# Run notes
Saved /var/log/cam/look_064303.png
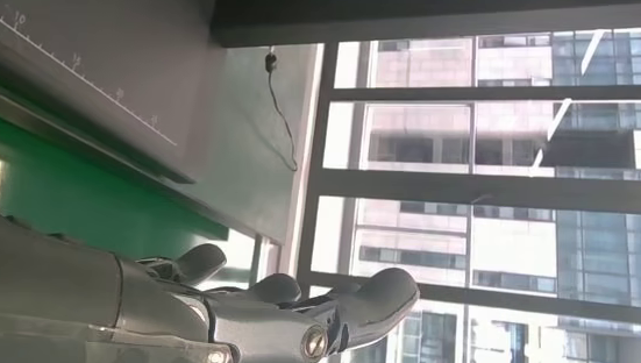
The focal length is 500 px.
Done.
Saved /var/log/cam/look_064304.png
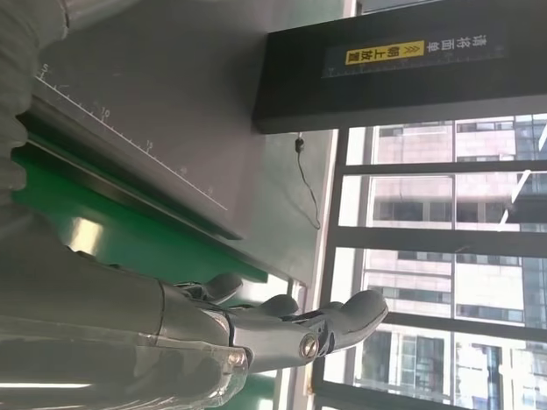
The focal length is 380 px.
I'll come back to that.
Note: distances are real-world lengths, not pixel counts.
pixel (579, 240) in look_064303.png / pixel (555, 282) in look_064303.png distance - 285 millimeters.
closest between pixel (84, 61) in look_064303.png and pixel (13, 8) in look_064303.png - Pixel (13, 8) in look_064303.png.
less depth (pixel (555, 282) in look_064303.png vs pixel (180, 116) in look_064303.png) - Pixel (180, 116) in look_064303.png.
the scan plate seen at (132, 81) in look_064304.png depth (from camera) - 306 millimeters.
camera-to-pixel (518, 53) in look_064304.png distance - 375 millimeters.
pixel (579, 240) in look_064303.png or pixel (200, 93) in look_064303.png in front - Pixel (200, 93) in look_064303.png.
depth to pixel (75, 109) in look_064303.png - 330 millimeters.
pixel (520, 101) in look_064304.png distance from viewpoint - 366 millimeters.
